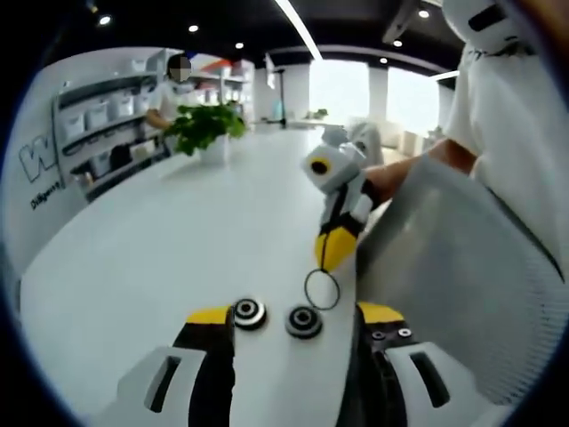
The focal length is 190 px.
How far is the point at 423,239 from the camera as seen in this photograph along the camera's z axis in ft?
0.62

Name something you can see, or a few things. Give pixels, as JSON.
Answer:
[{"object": "white wall", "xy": [23, 191]}, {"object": "rubber ring", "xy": [322, 290]}]

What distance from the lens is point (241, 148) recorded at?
1.07 m

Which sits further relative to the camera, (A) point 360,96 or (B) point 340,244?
(A) point 360,96

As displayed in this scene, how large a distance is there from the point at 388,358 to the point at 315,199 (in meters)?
0.43

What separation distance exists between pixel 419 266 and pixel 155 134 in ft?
10.59

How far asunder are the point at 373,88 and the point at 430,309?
18.176 ft

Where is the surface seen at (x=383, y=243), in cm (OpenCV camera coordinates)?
(14.4, 3.8, 26.6)

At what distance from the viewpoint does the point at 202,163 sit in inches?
32.89

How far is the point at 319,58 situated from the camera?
3678 millimetres

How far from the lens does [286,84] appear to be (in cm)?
432.1

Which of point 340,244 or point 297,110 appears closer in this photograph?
point 340,244

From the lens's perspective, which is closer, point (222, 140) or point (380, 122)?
point (222, 140)

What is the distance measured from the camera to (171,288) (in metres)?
0.24

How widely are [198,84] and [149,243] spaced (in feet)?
11.41

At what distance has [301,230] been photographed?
0.36 meters

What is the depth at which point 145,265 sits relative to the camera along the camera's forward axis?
27.2 centimetres

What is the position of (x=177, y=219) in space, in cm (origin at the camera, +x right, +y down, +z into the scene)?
(-27.8, 0.1, 40.7)
